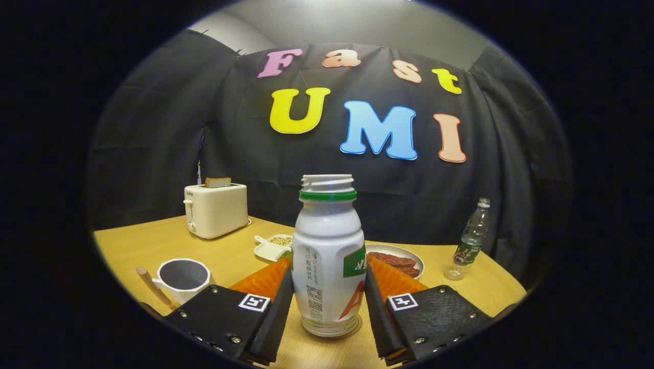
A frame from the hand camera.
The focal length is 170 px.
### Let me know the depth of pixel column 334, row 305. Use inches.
3.7 inches

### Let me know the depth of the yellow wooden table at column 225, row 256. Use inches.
11.8 inches

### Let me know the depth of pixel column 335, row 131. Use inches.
26.3 inches

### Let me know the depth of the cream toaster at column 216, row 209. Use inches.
15.1 inches

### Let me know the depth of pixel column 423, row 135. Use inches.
24.2 inches

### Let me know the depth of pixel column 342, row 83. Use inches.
25.5 inches

